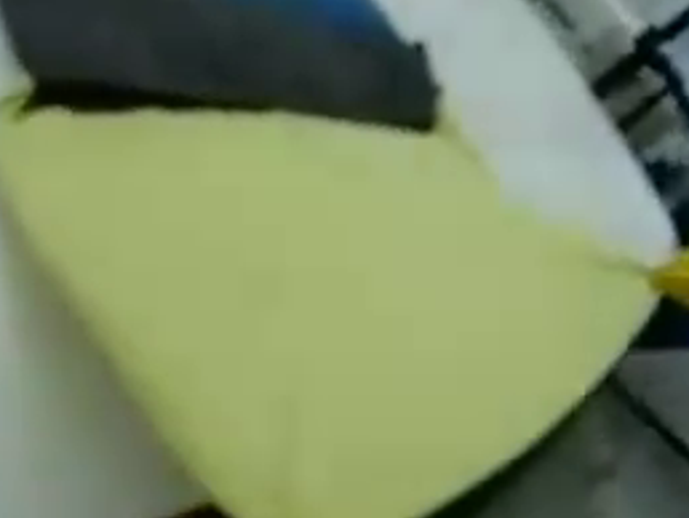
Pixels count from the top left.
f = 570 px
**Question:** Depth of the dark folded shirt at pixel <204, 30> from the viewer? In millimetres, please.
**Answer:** It's about 330 mm away.

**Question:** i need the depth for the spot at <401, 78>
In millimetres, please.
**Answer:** It's roughly 426 mm from the lens.

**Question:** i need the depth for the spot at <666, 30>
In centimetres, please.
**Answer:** The spot at <666, 30> sits about 89.7 cm away.

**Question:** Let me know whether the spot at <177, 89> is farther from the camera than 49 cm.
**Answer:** No

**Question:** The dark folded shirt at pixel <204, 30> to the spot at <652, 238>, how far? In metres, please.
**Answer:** About 0.612 m, straight-line.

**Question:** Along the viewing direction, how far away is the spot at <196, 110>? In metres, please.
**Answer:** 0.289 m from the camera.

